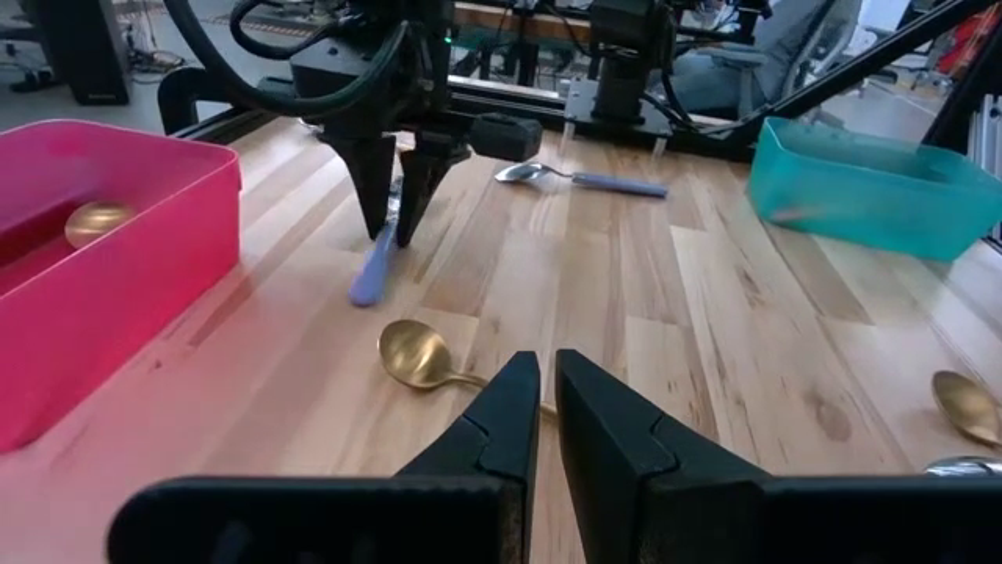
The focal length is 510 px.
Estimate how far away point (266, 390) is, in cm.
23.5
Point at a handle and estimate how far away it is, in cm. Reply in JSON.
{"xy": [592, 180], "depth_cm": 47.4}
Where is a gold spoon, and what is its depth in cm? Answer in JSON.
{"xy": [415, 354], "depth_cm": 25.4}
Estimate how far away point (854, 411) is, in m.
0.27
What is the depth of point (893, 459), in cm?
24.6
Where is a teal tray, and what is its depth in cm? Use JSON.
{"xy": [888, 195], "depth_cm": 41.4}
